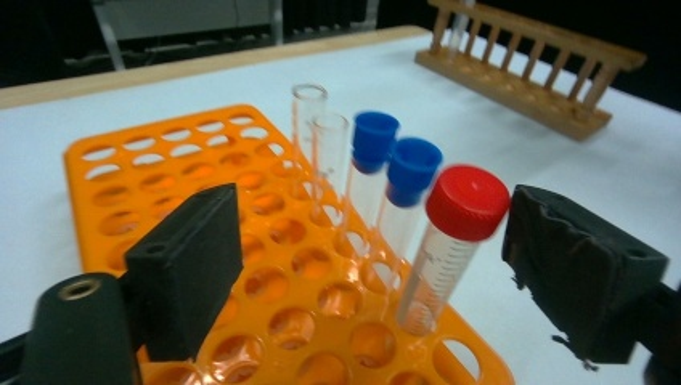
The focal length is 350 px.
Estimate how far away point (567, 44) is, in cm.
34.7
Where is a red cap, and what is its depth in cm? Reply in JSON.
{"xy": [469, 199], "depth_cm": 8.8}
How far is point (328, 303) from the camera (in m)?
0.149
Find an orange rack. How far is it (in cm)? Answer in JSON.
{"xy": [304, 332], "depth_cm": 13.7}
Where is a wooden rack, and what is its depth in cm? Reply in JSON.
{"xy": [566, 111], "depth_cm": 38.2}
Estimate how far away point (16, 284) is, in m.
0.192
